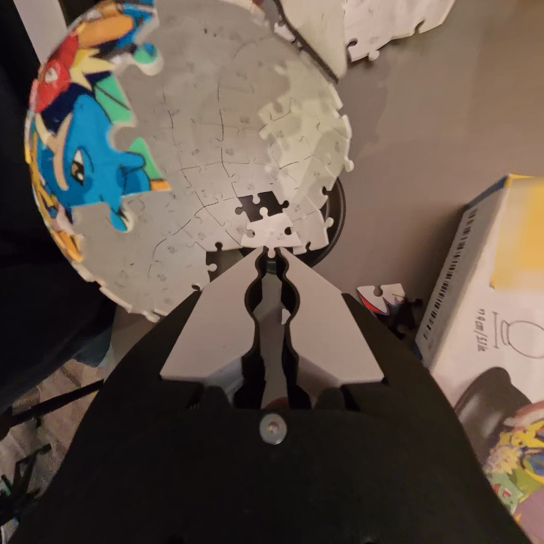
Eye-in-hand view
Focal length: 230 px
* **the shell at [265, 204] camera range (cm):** 16.1
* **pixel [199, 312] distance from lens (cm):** 8.5
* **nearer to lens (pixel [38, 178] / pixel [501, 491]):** pixel [38, 178]
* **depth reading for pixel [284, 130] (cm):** 12.5
